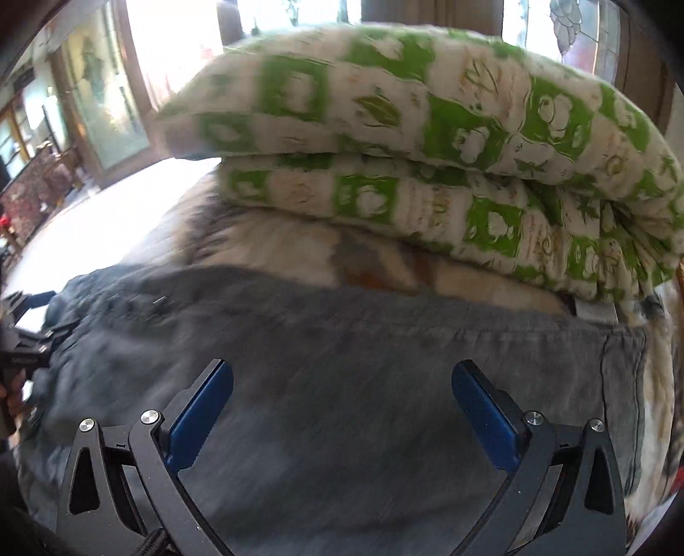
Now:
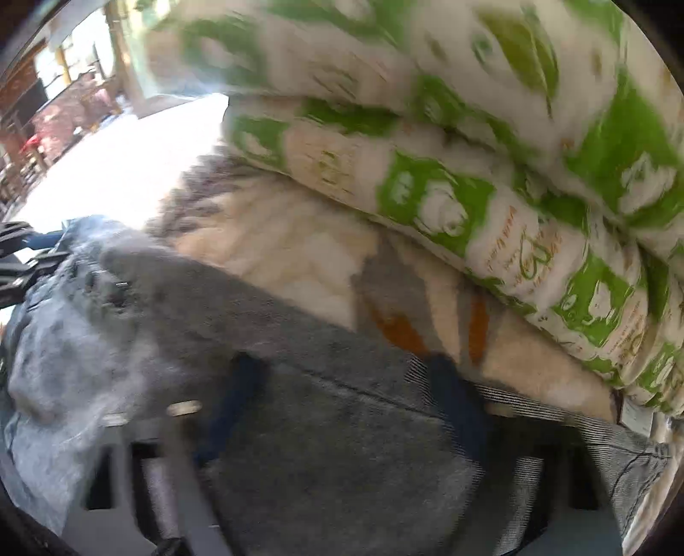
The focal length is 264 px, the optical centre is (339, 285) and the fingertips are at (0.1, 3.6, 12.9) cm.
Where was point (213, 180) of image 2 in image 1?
[216, 220]
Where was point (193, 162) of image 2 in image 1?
[192, 212]
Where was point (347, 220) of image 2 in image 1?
[317, 226]
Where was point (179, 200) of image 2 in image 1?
[194, 238]
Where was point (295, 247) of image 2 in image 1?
[289, 248]
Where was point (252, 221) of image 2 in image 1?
[255, 240]
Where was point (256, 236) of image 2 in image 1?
[260, 248]
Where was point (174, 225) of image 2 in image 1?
[195, 255]
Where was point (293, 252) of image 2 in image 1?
[288, 251]
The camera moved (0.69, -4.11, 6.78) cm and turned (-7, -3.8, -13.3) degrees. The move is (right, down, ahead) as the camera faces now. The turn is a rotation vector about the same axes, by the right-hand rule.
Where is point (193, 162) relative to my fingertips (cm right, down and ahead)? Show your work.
Same point in image 1: (192, 212)
Lens distortion: too large to triangulate
Estimated depth ≈ 18.5 cm
Right of the camera ≈ -12.6 cm
Down from the camera ≈ -10.7 cm
Offset = (right, down, depth) − fingertips = (-12.6, -10.7, 18.5) − (0.1, 3.6, 12.9) = (-12.7, -14.3, 5.6) cm
Is that point where the fingertips would close? no
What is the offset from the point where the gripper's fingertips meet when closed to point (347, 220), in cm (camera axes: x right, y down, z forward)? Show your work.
Same point in image 1: (317, 226)
Lens distortion: small
With the camera's turn undone = (317, 226) rotated by (7, 3.8, 13.3) degrees = (352, 190)
Disparity in y = 190 − 220 = -30 px
Pixels from centre = 190 − 285 = -95 px
Depth = (focal length × move down − pixels from centre × move ahead) ÷ disparity = (264 × (-4.11) − (-95) × 6.78) ÷ (-30) = (-1085.04 − (-644.1)) ÷ (-30) = -440.94 ÷ (-30) = 14.7 cm
Right of the camera = (x − centre x) × depth ÷ focal length = (347 − 339) × 14.7 ÷ 264 = 0.4 cm
Down from the camera = (y − centre y) × depth ÷ focal length = (220 − 285) × 14.7 ÷ 264 = -3.6 cm
Offset = (right, down, depth) − fingertips = (0.4, -3.6, 14.7) − (0.1, 3.6, 12.9) = (0.3, -7.2, 1.8) cm
Is that point where the fingertips would close? no
